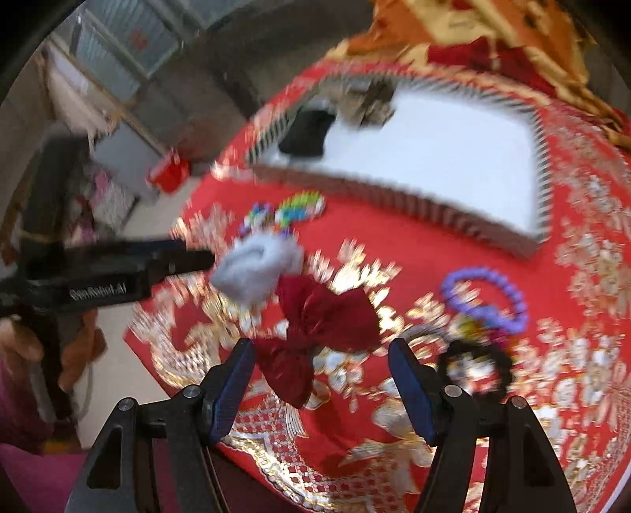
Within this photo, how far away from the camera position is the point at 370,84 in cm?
28.1

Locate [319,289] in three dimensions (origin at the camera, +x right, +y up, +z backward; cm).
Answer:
(0.1, -0.7, -18.0)

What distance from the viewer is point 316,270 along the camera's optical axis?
21.8cm

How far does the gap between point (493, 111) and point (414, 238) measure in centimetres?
24.7

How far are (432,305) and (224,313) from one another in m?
0.199

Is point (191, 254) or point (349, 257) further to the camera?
point (349, 257)

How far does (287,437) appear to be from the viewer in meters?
0.173

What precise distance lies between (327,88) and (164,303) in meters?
0.388

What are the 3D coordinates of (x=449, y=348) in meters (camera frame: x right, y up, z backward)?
(0.092, -0.048, -0.147)

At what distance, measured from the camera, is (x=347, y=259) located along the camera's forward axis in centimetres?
21.1

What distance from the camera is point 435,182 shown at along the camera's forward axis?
0.669ft

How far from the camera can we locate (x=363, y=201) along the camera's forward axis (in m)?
0.226

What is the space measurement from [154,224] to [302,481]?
2.552 meters

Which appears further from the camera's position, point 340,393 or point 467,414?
point 340,393

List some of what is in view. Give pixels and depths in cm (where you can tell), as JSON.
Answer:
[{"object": "red bow", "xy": [316, 328], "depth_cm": 17.7}, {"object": "black ring", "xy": [477, 365]}, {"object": "purple bracelet", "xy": [485, 300]}]

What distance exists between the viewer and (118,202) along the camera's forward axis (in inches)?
86.77

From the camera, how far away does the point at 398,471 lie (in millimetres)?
134

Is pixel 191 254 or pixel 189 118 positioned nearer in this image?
pixel 191 254
